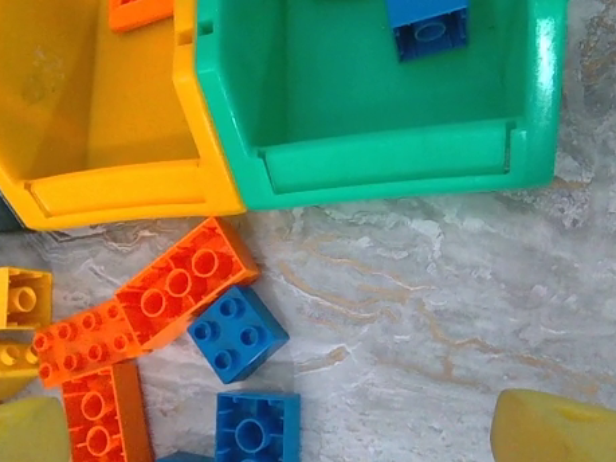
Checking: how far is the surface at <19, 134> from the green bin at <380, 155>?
about 17.5 cm

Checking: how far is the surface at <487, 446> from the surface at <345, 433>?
about 5.7 cm

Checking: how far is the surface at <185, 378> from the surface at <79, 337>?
about 6.1 cm

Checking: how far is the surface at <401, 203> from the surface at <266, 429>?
about 11.3 cm

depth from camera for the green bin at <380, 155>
about 20.0 cm

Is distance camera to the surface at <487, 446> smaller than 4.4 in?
no

